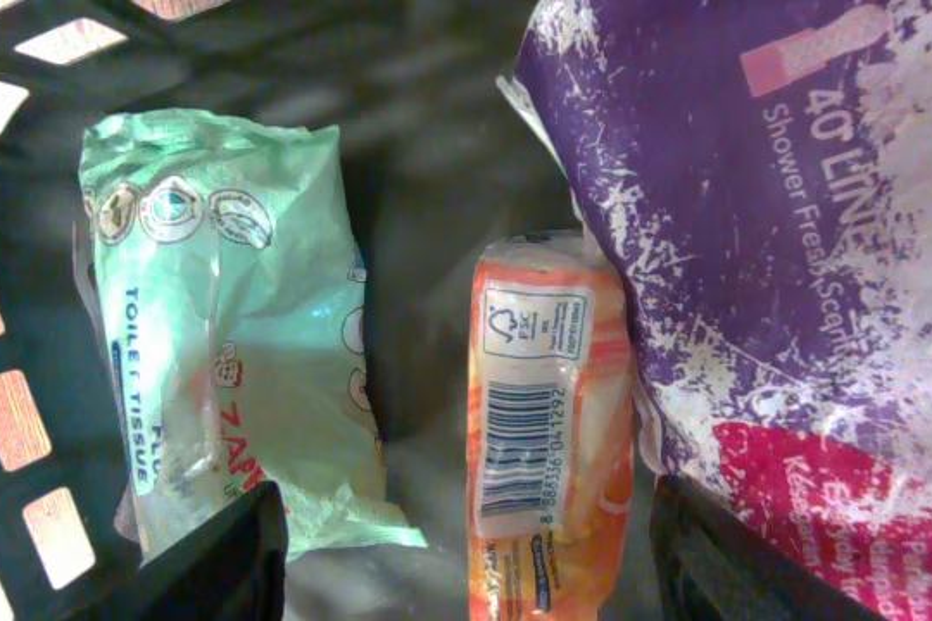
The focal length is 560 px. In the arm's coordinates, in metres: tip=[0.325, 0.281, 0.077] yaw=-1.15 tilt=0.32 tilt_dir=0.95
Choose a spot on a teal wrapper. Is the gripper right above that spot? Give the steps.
Teal wrapper: at (232, 275)
Spot straight below the gripper: (470, 504)
Offset right in the picture ≈ -0.056 m
Offset up in the picture ≈ 0.037 m
Picture right, in the arm's axes = (cos(yaw), sin(yaw)) = (cos(-1.15), sin(-1.15)) = (0.408, -0.913)
Picture up, in the arm's axes = (-sin(yaw), cos(yaw)) = (0.913, 0.408)
Move = offset right * picture right + offset up * picture up = -0.056 * (0.408, -0.913) + 0.037 * (0.913, 0.408) = (0.011, 0.066) m
Goal = tip + move = (0.325, 0.281) + (0.011, 0.066) = (0.336, 0.347) m
Length of the move = sqrt(0.011^2 + 0.066^2) = 0.067 m
Lined up (within 0.02 m)? 0.067 >= 0.02, so no
